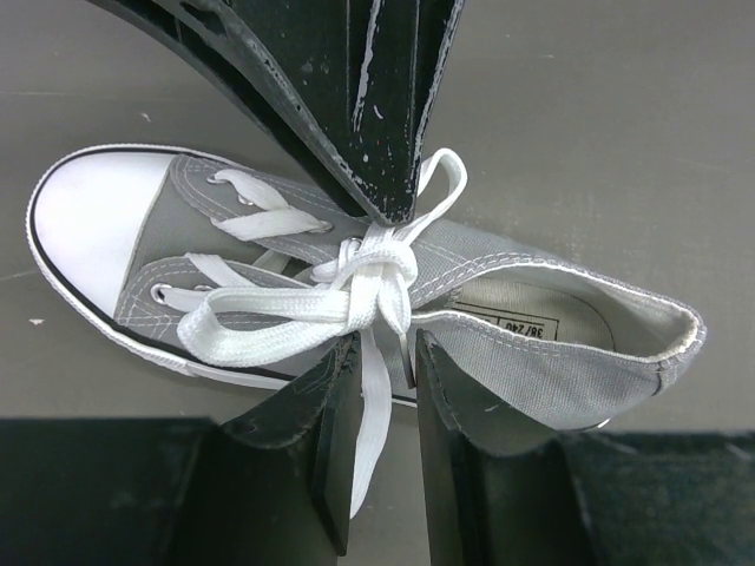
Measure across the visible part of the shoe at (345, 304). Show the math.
Real span ≈ 22.5 cm
Edge pixels: (66, 300), (691, 309)
Span in the image = √((691 − 66)² + (309 − 300)²) = 625 px
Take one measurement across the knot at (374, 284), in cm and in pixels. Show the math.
Real span ≈ 3.6 cm
Edge pixels: (348, 239), (403, 334)
Span in the image = √((403 − 348)² + (334 − 239)²) = 110 px
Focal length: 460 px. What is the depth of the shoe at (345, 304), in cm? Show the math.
Depth = focal length × real span / span in the image = 460 × 22.5 / 625 = 16.6 cm
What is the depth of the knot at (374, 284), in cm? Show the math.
Depth = focal length × real span / span in the image = 460 × 3.6 / 110 = 15.1 cm
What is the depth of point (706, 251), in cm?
21.6
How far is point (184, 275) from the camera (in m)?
0.17
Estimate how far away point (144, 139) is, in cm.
23.4
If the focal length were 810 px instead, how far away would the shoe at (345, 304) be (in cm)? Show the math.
Depth = focal length × real span / span in the image = 810 × 22.5 / 625 = 29.2 cm
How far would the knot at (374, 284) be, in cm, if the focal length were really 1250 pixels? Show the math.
Depth = focal length × real span / span in the image = 1250 × 3.6 / 110 = 40.9 cm
